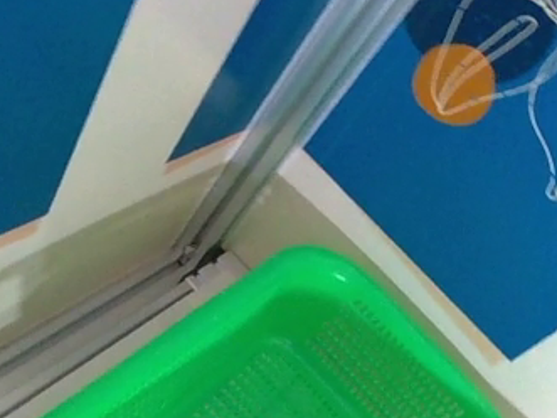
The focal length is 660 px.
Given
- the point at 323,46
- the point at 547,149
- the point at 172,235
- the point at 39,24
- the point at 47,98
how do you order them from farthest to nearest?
1. the point at 172,235
2. the point at 323,46
3. the point at 547,149
4. the point at 47,98
5. the point at 39,24

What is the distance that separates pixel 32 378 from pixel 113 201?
0.145 meters

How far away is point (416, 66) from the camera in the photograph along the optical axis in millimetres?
504

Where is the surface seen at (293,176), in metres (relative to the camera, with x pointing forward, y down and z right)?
(0.600, -0.029, 0.013)

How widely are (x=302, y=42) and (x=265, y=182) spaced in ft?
0.495

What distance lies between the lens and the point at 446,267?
0.547 meters

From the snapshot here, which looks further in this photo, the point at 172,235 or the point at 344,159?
the point at 172,235

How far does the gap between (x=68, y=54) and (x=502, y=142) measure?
1.060 feet

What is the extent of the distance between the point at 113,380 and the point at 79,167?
12.7 cm

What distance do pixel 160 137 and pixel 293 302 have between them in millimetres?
197

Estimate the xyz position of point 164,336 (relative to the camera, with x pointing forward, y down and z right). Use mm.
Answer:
(424, 82, -74)

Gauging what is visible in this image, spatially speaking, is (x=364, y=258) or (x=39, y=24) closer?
(x=39, y=24)

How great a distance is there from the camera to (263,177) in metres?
0.594

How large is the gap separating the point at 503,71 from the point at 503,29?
0.094 feet

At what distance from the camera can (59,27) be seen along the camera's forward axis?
0.899 ft

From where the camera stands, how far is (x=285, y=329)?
1.903ft

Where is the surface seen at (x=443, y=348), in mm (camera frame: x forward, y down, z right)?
(572, 120, 143)

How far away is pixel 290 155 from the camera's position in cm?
59.3

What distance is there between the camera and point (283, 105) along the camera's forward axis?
0.543 m

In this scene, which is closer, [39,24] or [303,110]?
[39,24]

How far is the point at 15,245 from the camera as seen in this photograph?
0.398 m

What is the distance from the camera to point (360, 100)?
53.9 centimetres

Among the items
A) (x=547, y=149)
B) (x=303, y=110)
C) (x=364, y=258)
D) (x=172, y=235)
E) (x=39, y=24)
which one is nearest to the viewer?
(x=39, y=24)
